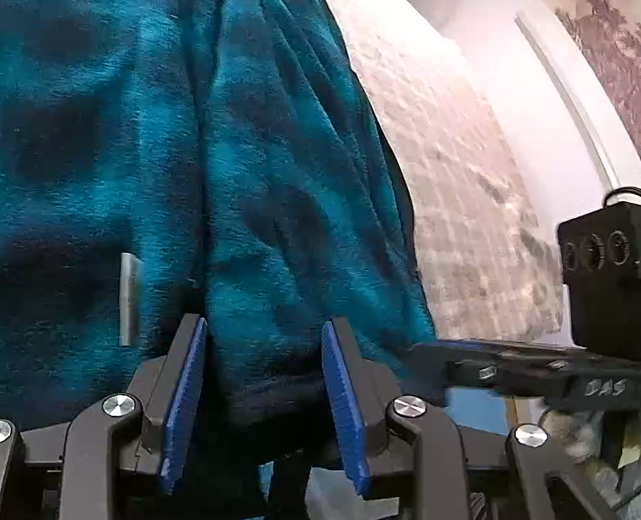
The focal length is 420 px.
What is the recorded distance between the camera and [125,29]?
0.445 ft

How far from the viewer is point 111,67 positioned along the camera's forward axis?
12.8 cm

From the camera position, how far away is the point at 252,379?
122 millimetres

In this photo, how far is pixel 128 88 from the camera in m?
0.130

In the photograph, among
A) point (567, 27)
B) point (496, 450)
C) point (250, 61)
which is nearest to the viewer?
point (496, 450)

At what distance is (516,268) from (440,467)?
1.532 feet

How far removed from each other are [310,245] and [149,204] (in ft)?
0.209

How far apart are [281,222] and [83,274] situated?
73mm

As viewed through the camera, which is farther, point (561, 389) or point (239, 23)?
point (239, 23)

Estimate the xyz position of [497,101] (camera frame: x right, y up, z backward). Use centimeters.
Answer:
(61.5, 51.2, -122.8)

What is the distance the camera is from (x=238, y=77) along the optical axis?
15.7cm

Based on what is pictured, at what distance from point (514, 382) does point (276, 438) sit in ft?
0.269

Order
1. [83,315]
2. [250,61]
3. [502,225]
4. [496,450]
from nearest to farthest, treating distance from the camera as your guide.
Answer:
[496,450] < [83,315] < [250,61] < [502,225]

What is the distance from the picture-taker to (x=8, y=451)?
0.056 meters

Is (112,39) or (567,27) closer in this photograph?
(112,39)

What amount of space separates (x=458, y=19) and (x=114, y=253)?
166.6 cm

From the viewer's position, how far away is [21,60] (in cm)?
10.6

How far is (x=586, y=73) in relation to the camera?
0.971 m

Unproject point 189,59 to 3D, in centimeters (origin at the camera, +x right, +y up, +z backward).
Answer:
(-5.3, 8.4, -15.1)

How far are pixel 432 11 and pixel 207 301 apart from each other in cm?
175.7

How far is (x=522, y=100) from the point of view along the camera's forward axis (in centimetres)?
115.2

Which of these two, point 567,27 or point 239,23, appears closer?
point 239,23

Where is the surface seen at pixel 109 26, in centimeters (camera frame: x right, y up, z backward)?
(-8.4, 9.5, -13.2)
